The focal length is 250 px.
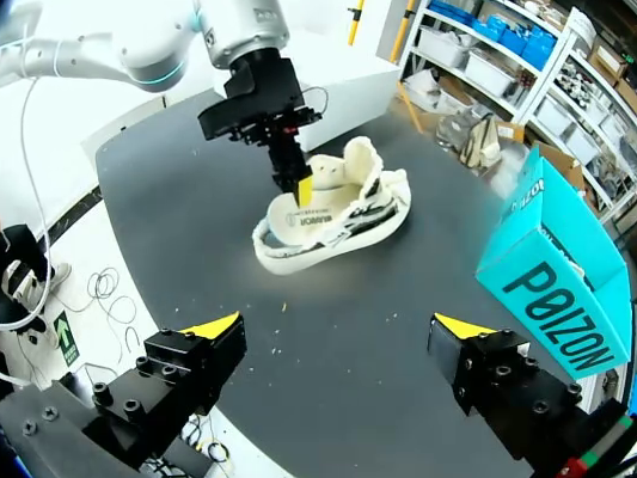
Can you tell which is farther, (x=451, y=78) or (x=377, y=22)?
(x=451, y=78)

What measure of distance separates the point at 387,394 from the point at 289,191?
283 millimetres

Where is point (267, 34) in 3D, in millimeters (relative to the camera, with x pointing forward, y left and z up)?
(192, 58, 209)

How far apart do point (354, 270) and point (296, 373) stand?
161 mm

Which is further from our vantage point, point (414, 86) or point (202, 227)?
point (414, 86)

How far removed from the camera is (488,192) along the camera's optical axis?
0.494 meters

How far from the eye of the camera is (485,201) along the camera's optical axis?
0.477 meters

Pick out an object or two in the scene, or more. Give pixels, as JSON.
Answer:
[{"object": "shoe", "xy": [336, 214]}]

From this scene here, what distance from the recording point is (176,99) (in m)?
0.920

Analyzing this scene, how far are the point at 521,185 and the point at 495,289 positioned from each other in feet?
0.821

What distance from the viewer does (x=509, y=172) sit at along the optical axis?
144.6cm

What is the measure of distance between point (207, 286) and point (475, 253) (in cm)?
44.3

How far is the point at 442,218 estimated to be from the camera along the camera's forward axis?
0.429 meters

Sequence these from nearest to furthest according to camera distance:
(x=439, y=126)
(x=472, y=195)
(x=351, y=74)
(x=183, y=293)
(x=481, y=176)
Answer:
(x=183, y=293)
(x=472, y=195)
(x=351, y=74)
(x=481, y=176)
(x=439, y=126)

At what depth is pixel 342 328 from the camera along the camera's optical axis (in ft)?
1.004

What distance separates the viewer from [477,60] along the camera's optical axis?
1.293 meters

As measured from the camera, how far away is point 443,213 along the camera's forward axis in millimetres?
436

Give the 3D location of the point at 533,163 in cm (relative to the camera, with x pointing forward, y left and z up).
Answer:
(116.8, -142.4, 50.2)
